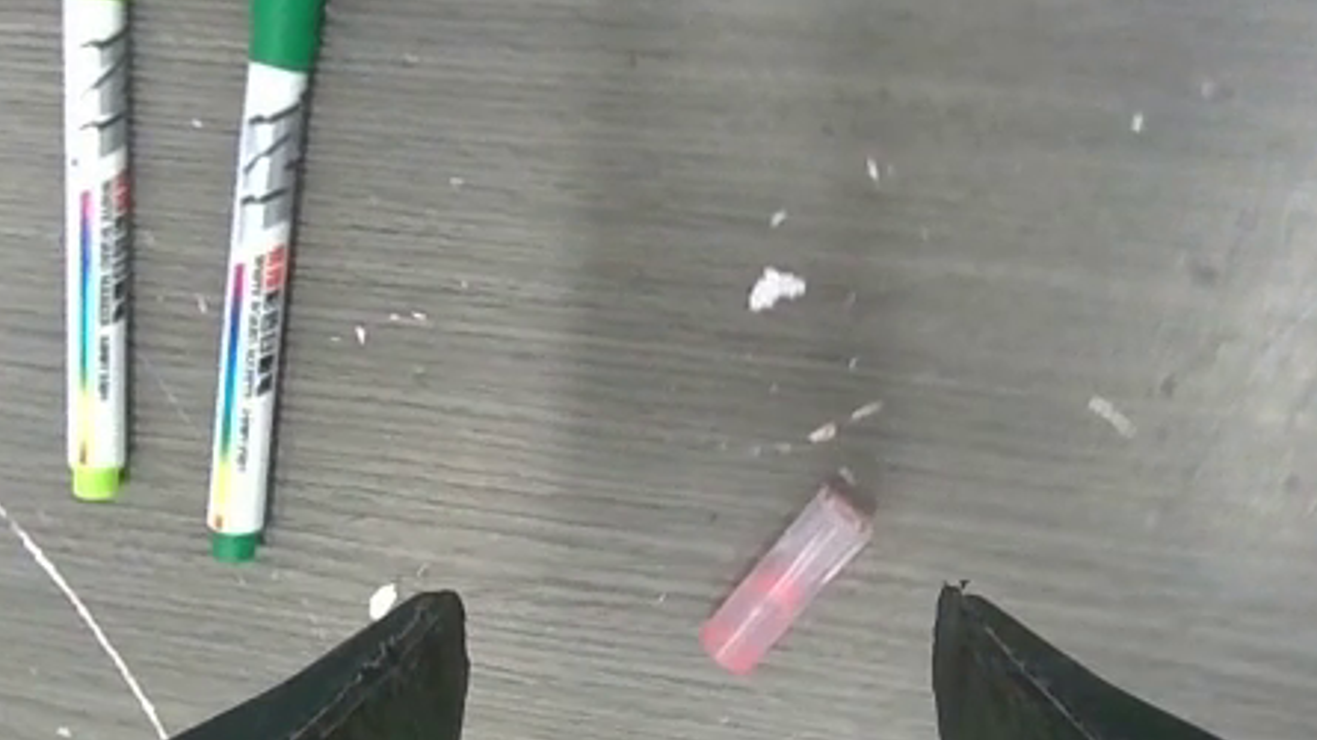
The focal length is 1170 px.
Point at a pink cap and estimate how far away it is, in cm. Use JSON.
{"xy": [830, 534], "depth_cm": 22.3}
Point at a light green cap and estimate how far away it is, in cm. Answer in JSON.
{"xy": [93, 483], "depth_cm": 24.1}
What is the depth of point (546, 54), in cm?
20.8
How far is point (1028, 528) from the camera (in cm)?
21.6
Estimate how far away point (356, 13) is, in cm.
21.3
